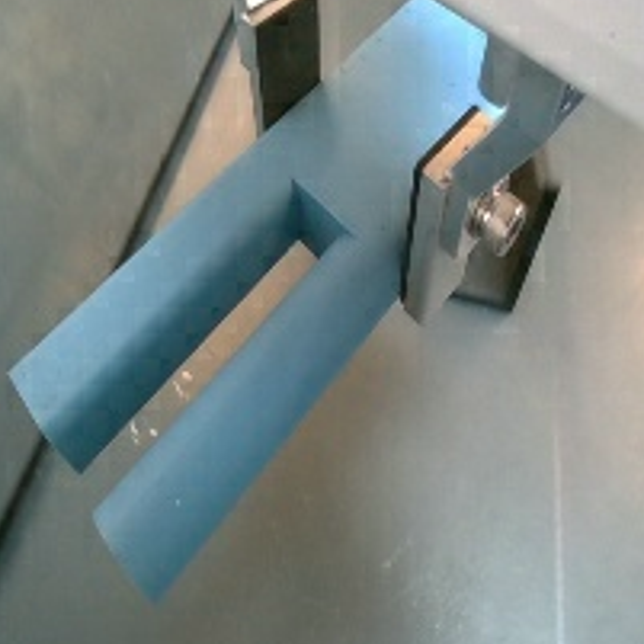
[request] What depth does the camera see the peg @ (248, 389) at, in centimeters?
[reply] 11.5
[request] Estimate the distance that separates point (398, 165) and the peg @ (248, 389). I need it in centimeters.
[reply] 6.3
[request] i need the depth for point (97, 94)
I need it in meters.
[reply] 0.299
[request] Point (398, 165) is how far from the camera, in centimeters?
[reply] 13.9
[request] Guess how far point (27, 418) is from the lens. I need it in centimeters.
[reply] 24.2
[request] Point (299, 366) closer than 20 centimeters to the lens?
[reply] yep
